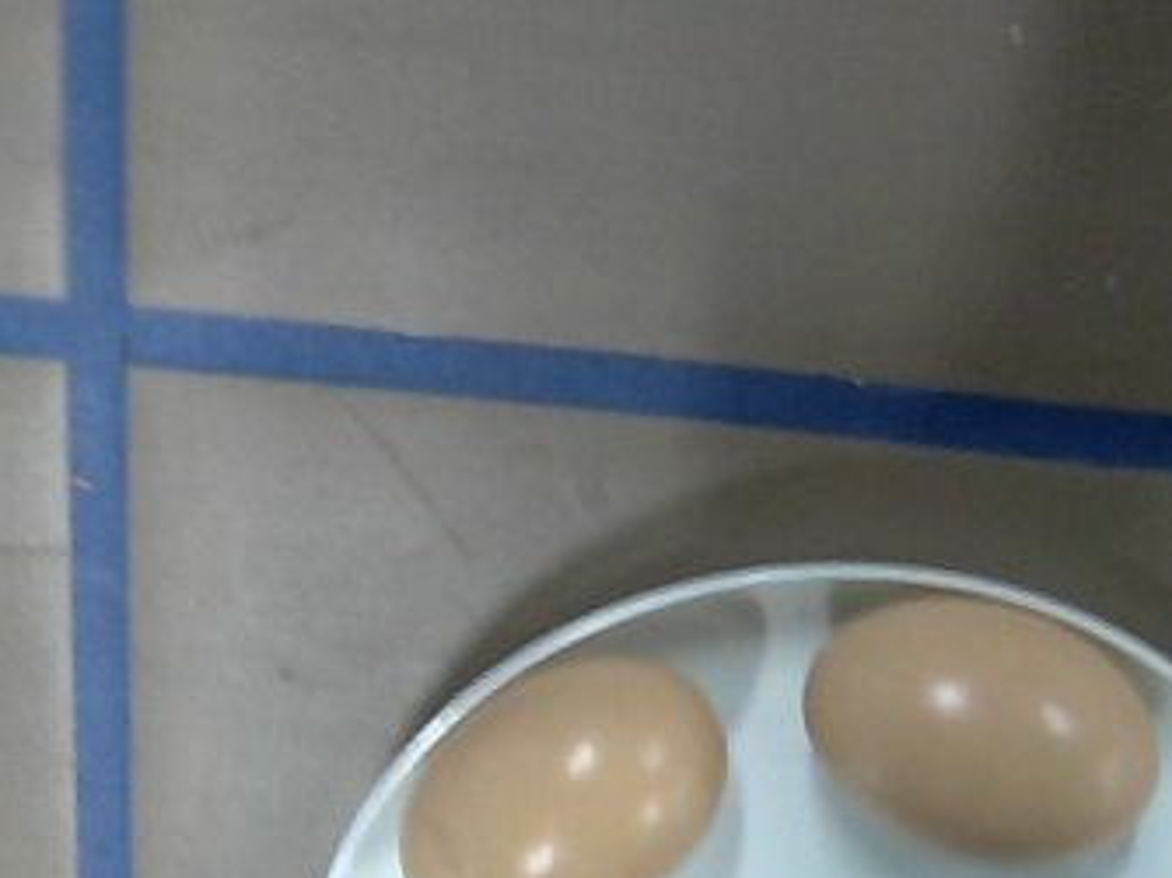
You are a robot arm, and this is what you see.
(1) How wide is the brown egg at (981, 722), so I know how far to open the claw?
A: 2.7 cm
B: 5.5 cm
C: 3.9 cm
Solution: C
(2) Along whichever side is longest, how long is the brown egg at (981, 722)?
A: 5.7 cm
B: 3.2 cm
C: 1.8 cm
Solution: A
